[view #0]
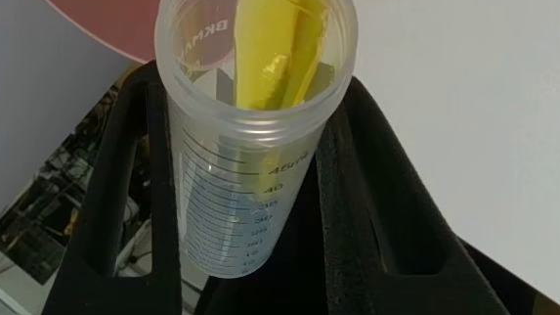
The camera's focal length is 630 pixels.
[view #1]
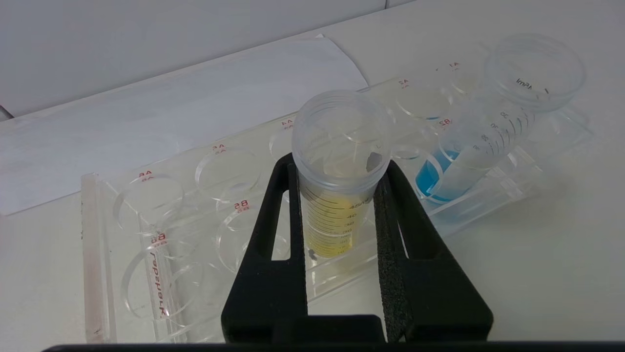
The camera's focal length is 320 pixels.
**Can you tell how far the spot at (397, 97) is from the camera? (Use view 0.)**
34.0 cm.

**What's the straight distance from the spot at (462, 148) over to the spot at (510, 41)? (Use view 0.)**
8.5 cm.

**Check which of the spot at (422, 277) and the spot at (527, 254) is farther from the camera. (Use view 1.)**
The spot at (527, 254).

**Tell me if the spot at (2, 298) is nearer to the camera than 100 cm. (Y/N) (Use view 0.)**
N.

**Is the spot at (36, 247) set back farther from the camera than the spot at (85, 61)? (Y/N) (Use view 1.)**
N.

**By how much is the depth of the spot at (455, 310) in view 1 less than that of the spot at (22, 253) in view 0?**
246.8 cm.

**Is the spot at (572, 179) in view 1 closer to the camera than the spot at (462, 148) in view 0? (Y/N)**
Y.

